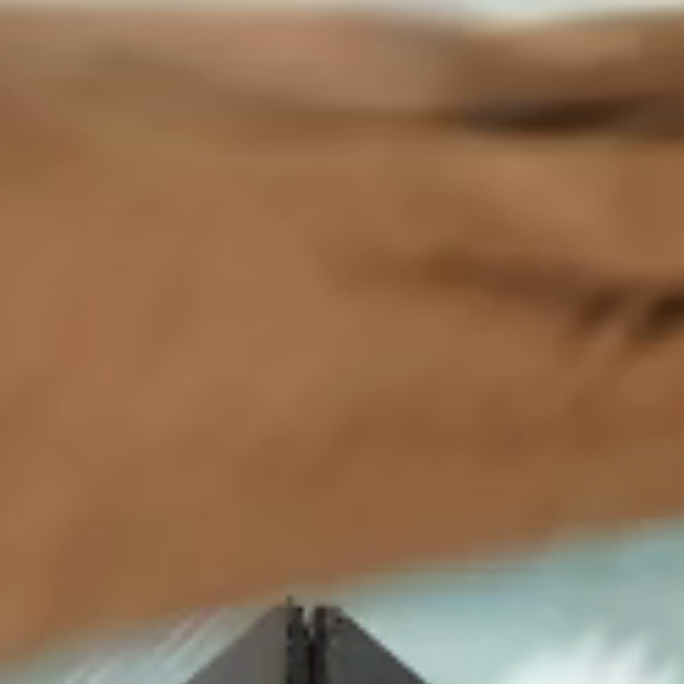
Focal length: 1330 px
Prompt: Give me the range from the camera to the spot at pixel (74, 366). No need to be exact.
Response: approx. 35 cm

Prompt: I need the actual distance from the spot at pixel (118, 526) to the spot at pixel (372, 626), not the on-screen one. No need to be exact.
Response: approx. 9 cm

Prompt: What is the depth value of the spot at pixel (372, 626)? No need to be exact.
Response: approx. 39 cm

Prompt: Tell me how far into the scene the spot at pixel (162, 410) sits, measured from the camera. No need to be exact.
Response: approx. 37 cm

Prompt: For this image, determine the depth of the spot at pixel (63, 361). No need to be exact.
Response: approx. 35 cm

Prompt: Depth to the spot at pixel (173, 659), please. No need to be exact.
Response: approx. 35 cm

